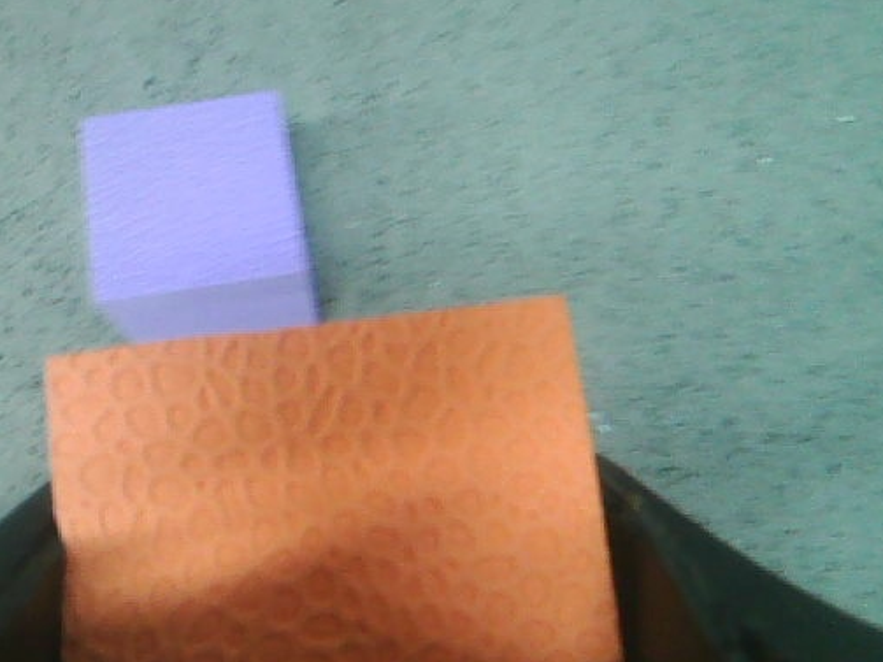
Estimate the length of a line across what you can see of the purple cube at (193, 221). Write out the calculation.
Actual span: about 6.1 cm
Opposite edges: (87, 237), (300, 205)
Apparent span = sqrt((300 - 87)^2 + (237 - 205)^2) = 215 px
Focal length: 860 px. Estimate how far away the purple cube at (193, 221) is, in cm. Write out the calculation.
Depth = focal length * actual span / apparent span = 860 * 6.1 / 215 = 24.4 cm
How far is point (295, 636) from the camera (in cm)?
9.2
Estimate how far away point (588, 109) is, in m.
0.317
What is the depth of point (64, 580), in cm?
9.2
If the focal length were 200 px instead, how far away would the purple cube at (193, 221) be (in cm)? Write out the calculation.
Depth = focal length * actual span / apparent span = 200 * 6.1 / 215 = 5.7 cm
